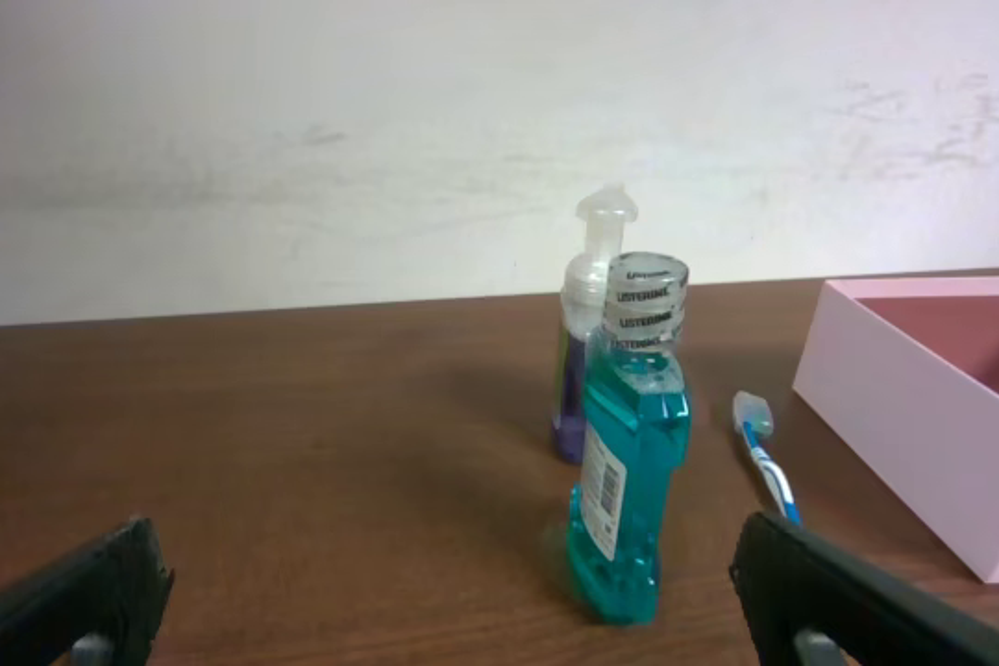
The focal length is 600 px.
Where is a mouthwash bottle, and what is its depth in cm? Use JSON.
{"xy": [637, 396], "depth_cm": 24.4}
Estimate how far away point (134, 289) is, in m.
0.61
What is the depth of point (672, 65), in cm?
56.6
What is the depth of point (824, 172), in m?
0.63
